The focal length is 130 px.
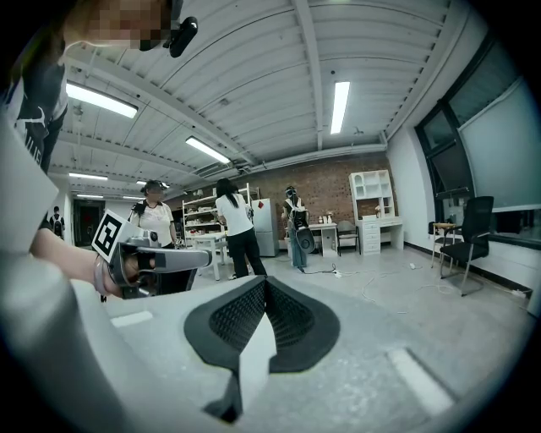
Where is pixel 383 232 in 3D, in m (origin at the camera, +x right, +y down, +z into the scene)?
(3.001, 0.496, 2.635)

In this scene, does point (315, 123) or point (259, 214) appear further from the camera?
point (259, 214)

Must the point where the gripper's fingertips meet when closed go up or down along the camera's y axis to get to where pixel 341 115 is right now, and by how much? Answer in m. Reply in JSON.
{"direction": "up", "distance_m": 1.648}

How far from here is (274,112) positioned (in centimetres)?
200.6

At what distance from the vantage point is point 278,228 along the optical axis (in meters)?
3.72

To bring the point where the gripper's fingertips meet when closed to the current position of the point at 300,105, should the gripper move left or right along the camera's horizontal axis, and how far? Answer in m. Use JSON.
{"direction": "right", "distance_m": 0.582}

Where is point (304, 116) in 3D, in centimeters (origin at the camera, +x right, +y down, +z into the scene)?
(72.3, -189.6, 210.0)

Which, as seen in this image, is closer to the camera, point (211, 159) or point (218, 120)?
point (218, 120)

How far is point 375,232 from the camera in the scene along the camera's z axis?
225.7cm

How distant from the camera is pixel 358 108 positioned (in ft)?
5.67

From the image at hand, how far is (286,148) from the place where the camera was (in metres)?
3.35

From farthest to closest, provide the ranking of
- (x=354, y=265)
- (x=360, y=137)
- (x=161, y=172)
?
(x=161, y=172) → (x=360, y=137) → (x=354, y=265)

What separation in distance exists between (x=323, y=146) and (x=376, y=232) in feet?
8.62

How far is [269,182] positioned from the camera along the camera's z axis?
3.85m

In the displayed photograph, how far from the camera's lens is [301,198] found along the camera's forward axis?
3.49 meters

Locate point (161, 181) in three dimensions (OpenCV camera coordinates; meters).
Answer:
(-4.363, -1.306, 4.301)

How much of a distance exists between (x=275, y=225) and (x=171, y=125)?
329.0cm

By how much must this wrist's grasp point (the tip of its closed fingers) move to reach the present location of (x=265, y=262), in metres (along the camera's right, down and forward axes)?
(-0.059, 1.106, 2.767)

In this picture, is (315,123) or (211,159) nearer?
(315,123)

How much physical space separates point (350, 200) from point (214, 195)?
3992 mm

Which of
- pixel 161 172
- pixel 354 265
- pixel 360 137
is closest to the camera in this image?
pixel 354 265

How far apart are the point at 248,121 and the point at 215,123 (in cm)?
62.7

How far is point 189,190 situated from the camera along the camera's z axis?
4881 millimetres

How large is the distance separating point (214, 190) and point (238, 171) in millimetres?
1012

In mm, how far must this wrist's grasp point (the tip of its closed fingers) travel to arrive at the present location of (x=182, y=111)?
2528

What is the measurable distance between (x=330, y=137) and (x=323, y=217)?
2099 mm

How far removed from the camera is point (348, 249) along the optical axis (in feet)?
9.58
